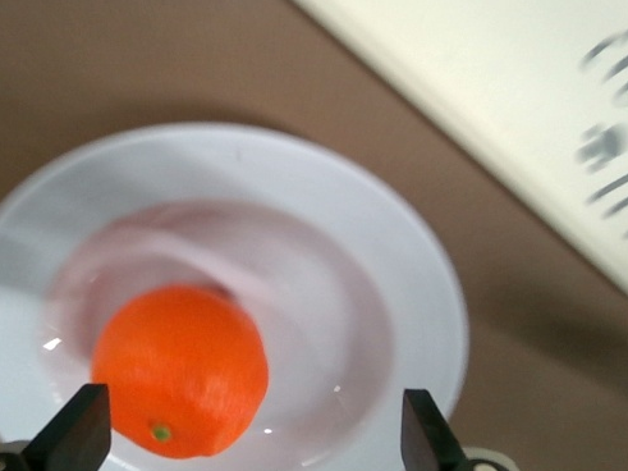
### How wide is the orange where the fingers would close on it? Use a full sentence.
The real width of the orange is roughly 0.070 meters.

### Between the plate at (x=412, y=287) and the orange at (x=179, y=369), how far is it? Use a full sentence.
The distance from the orange to the plate is 0.100 meters.

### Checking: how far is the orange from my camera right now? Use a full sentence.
The orange appears at a camera distance of 0.183 meters.

